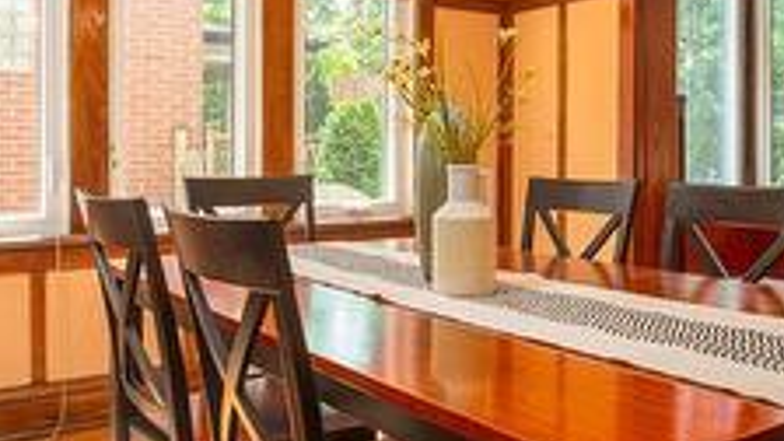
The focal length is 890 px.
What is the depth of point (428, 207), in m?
2.035
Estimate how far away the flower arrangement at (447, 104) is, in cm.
195.9
